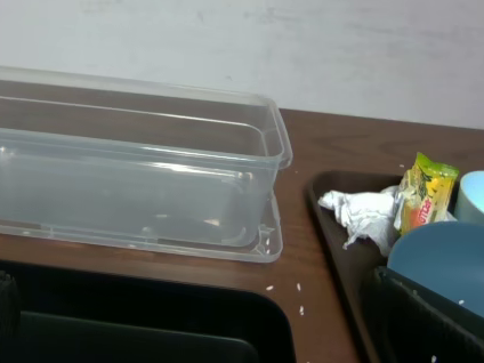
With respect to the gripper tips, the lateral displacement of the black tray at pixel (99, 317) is 2.4 in to the left.
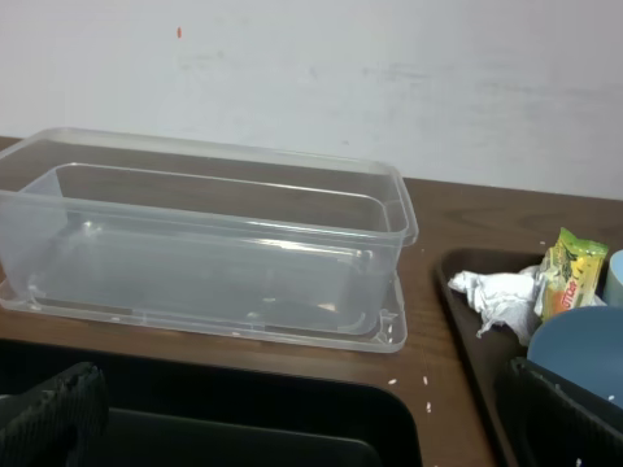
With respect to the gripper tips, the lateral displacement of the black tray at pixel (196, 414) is 2.5 in to the left.
